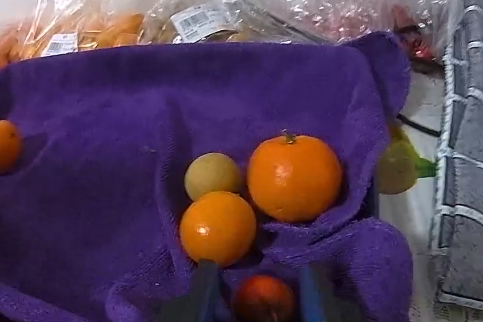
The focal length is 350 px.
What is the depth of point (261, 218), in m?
0.156
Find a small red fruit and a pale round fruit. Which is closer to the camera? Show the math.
Small red fruit: pixel (263, 300), depth ≈ 11.8 cm
Pale round fruit: pixel (213, 175), depth ≈ 16.3 cm
Comparison: 11.8 < 16.3
Closer to the camera: small red fruit
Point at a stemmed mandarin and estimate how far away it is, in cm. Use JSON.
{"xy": [294, 178], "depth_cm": 14.5}
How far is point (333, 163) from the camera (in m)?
0.149
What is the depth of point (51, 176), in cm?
20.2
